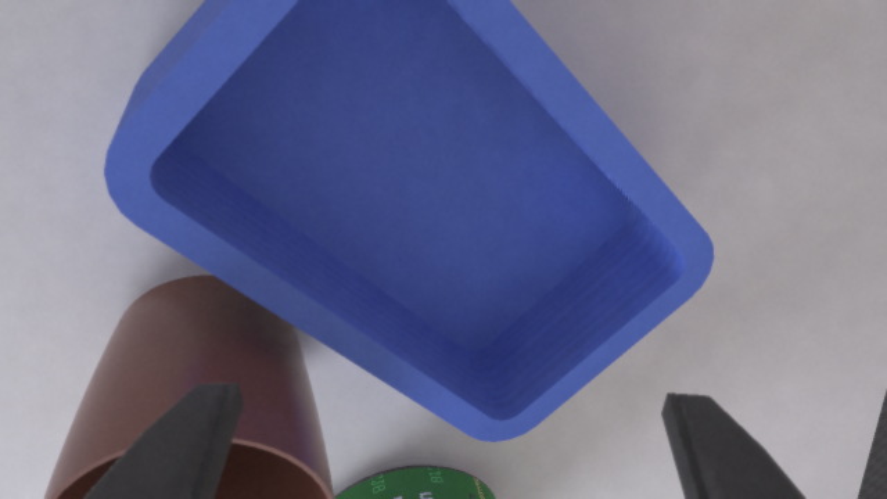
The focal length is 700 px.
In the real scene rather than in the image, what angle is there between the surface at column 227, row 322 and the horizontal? 84 degrees.
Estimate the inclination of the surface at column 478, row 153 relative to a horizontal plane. 0 degrees.
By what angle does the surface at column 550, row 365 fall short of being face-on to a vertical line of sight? 90 degrees.
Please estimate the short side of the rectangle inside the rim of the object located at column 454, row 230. 7cm.
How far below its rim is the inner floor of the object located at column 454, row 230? 3cm.
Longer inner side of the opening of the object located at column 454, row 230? 11cm.
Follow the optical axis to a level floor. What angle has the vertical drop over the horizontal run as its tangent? 56 degrees.
